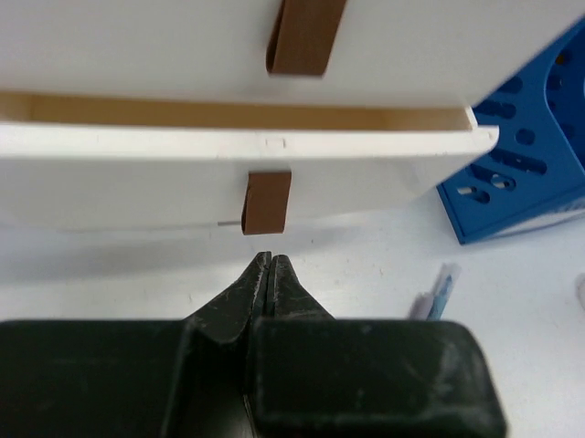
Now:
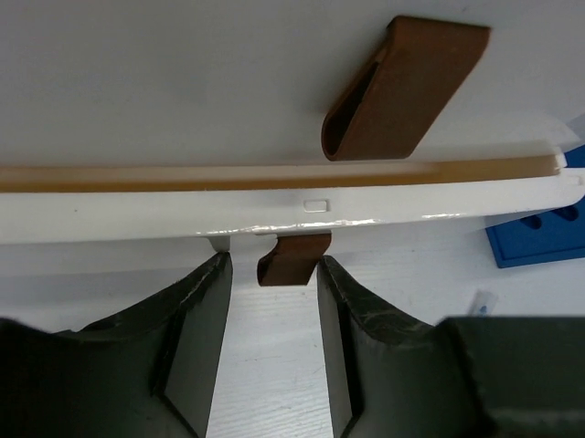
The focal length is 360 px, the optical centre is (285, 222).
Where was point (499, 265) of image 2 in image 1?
[461, 242]
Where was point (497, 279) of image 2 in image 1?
[461, 255]
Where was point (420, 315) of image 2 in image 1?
[392, 284]
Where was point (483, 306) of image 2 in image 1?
[449, 276]
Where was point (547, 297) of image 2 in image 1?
[508, 271]
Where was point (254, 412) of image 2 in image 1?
hidden
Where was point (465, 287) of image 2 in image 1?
[431, 261]
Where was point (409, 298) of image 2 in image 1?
[380, 270]
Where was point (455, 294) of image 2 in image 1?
[423, 267]
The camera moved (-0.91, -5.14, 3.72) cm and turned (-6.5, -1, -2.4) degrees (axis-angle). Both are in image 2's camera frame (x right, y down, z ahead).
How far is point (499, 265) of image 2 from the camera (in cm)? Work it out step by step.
In image 1: (461, 242)
Lens distortion: small
With the camera's turn undone = (461, 242) rotated by (6.5, 1, 2.4) degrees = (469, 209)
Shift in y = 209 - 265 = -56 px
Pixels from centre = 209 - 222 = -13 px
Depth = (focal length * move down - pixels from centre * move ahead) / shift = (360 * (-5.14) - (-13) * 3.72) / (-56) = (-1850.4 - (-48.36)) / (-56) = -1802.04 / (-56) = 32.2 cm
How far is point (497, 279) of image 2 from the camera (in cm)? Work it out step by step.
In image 1: (461, 255)
Lens distortion: small
With the camera's turn undone = (461, 255) rotated by (6.5, 1, 2.4) degrees = (467, 222)
Shift in y = 222 - 279 = -57 px
Pixels from centre = 222 - 222 = 0 px
Depth = (focal length * move down - pixels from centre * move ahead) / shift = (360 * (-5.14) - 0 * 3.72) / (-57) = (-1850.4 - 0) / (-57) = -1850.4 / (-57) = 32.5 cm
